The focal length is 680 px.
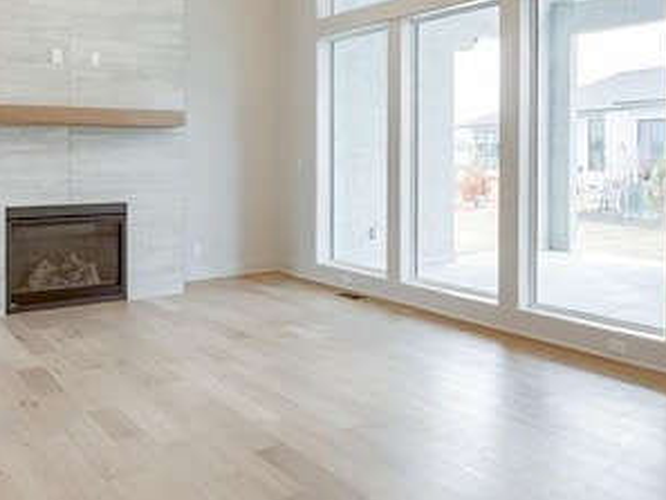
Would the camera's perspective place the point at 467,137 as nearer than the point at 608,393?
No

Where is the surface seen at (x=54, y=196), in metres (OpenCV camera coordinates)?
(-2.36, -0.46, 5.54)

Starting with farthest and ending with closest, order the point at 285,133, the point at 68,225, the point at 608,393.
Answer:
1. the point at 285,133
2. the point at 68,225
3. the point at 608,393

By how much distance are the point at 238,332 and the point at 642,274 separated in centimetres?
270

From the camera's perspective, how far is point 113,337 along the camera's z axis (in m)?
4.79

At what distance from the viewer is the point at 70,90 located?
5.44m

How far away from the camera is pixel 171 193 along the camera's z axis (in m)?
6.21

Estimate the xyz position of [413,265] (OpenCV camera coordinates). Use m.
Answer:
(0.68, 0.11, 6.09)

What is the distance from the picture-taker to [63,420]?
3312 millimetres

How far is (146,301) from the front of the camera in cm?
593

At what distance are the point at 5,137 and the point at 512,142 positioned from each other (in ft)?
12.9

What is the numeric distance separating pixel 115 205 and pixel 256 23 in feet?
8.49

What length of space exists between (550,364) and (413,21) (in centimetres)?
307

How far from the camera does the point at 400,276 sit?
6032mm

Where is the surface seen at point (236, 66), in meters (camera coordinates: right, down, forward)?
(-1.03, -1.95, 6.90)

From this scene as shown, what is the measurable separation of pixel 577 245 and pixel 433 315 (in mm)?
1280

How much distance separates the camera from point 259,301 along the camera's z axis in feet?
19.5

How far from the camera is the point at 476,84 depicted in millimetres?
5311

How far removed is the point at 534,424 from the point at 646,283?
5.21ft

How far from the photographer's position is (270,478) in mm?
2795

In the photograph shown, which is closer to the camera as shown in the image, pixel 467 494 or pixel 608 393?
pixel 467 494

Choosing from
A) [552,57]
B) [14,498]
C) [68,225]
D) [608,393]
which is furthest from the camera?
[68,225]

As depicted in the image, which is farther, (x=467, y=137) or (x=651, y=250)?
(x=467, y=137)
